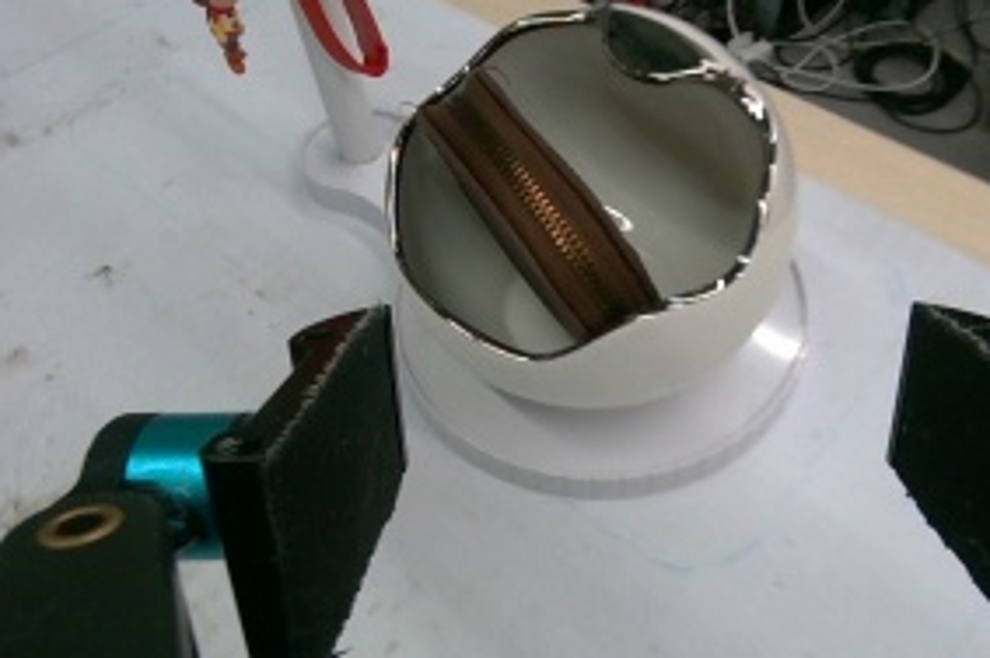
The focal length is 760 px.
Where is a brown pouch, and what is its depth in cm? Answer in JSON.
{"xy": [540, 208], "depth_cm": 20.7}
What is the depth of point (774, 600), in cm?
25.5
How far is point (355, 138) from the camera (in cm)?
34.4
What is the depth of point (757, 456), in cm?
28.5
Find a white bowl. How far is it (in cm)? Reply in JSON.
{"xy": [645, 106], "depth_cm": 24.4}
